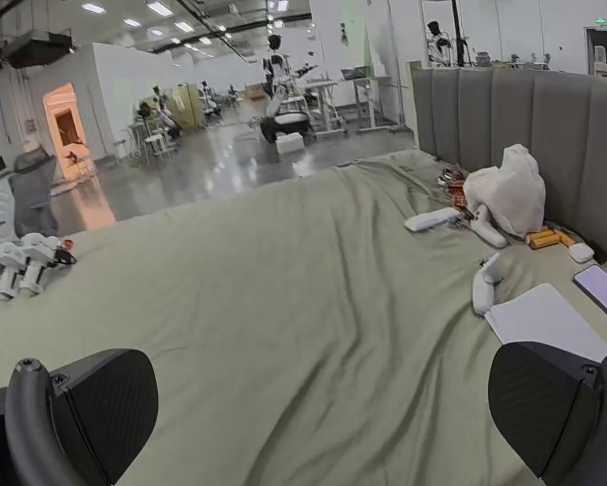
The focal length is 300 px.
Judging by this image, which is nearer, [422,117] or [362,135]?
[422,117]

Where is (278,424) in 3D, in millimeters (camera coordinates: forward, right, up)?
(371, -37, -250)

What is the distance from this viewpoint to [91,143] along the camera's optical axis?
561.5 cm

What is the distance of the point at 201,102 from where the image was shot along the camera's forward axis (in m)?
6.104

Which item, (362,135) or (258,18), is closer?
(362,135)

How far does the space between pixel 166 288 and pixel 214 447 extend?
1.445 feet

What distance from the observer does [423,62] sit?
2.291 meters

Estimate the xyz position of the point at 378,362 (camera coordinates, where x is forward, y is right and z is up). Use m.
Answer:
(0.425, 0.109, -0.182)

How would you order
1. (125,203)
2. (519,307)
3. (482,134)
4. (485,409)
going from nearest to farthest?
1. (485,409)
2. (519,307)
3. (482,134)
4. (125,203)

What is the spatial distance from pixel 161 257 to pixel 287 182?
0.567 metres

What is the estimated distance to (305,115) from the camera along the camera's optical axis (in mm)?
3992

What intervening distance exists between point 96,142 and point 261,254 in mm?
7097

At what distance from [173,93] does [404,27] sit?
17.660 ft

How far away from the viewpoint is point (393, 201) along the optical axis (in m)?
0.839

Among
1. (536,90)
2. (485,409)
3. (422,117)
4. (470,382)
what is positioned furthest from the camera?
(422,117)

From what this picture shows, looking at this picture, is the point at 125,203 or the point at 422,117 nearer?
the point at 422,117

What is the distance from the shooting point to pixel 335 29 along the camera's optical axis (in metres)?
4.778

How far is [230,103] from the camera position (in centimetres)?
625.5

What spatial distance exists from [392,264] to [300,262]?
8.18 inches

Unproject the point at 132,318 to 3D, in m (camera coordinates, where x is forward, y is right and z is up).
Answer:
(0.615, -0.389, -0.181)

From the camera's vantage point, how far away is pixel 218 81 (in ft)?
20.111

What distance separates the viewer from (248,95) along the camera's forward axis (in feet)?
20.102

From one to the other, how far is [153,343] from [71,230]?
343.4 centimetres
